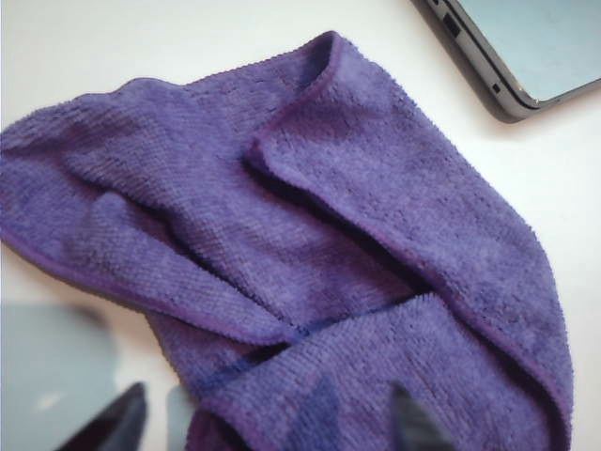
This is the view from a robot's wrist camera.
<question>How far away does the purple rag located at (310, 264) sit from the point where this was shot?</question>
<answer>Close to 17.0 centimetres.</answer>
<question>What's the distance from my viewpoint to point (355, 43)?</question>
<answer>Roughly 22.8 centimetres.</answer>
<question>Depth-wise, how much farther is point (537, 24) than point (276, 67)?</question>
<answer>Roughly 3.8 centimetres.</answer>
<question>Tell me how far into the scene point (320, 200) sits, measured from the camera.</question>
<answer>It's 17.0 centimetres away.</answer>
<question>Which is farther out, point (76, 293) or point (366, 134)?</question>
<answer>Point (366, 134) is further.</answer>
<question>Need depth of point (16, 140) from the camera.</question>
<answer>Maybe 15.2 centimetres.</answer>
